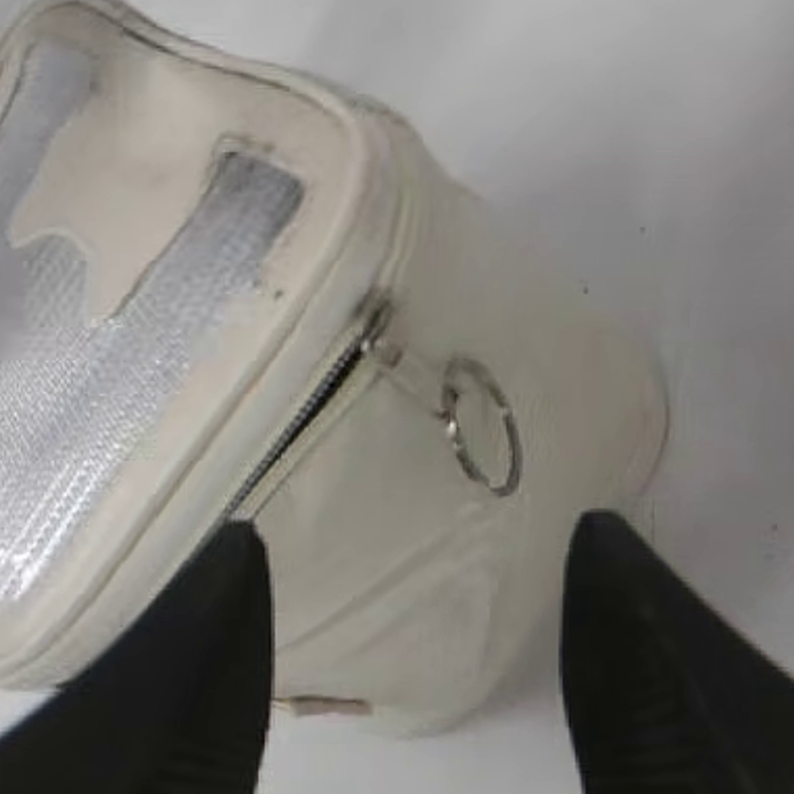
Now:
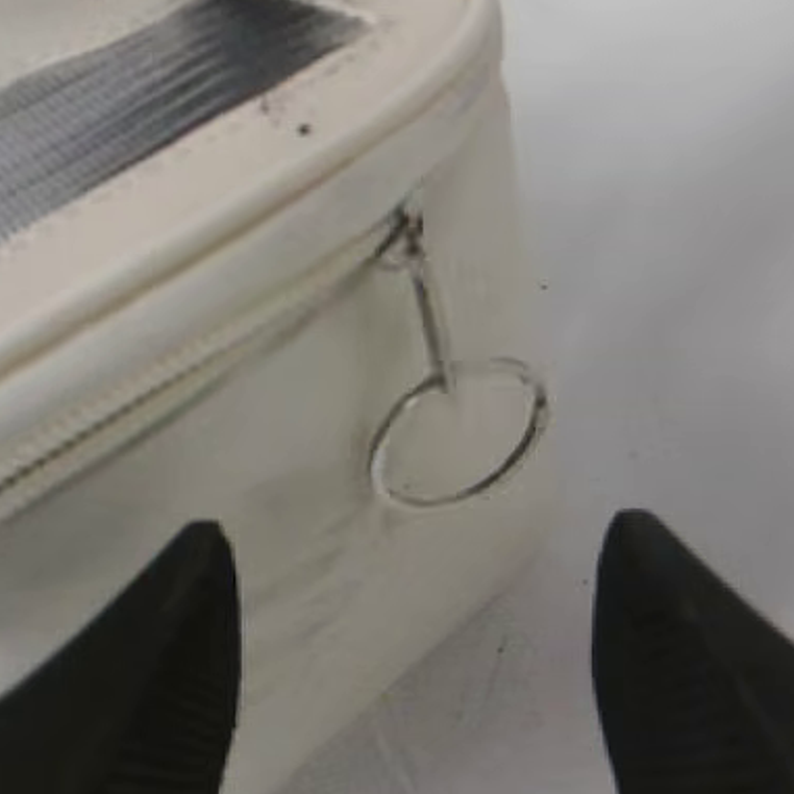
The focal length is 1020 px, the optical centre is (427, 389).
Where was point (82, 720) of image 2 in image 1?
on the gripper
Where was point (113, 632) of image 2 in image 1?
on the gripper
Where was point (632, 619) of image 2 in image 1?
on the gripper
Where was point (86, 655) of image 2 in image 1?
on the gripper
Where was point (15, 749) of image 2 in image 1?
on the gripper
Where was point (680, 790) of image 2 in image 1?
on the gripper
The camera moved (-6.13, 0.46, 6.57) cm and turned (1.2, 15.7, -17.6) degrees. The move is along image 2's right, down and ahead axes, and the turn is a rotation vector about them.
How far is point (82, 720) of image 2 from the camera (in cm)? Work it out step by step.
In image 1: it moves with the camera, so can't triangulate
Depth ≈ 7.9 cm
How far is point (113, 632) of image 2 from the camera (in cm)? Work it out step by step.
In image 1: it moves with the camera, so can't triangulate
Depth ≈ 9.2 cm
